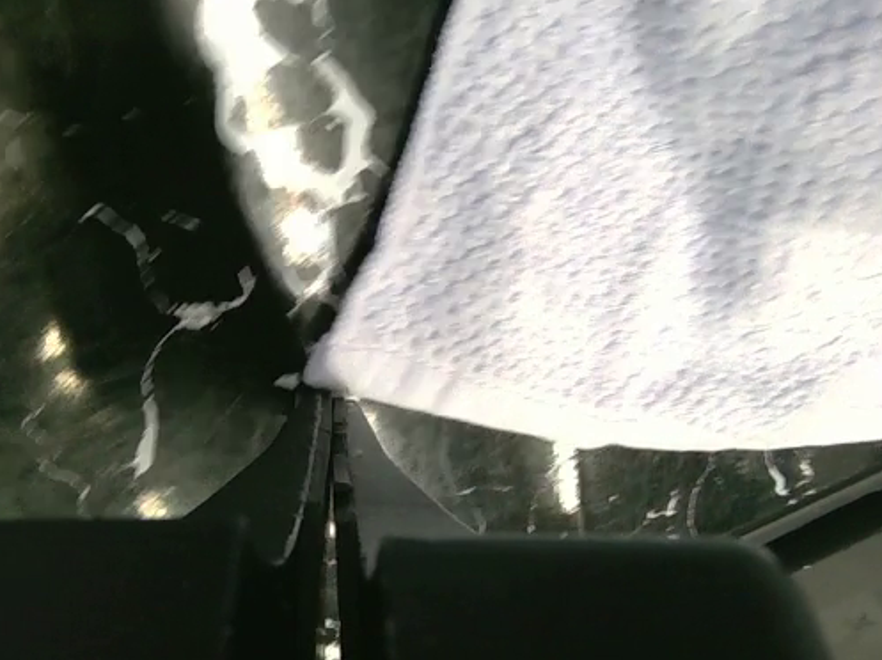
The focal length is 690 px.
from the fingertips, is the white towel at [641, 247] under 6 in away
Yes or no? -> yes
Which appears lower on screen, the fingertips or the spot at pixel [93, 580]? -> the spot at pixel [93, 580]
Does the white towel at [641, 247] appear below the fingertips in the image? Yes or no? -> no
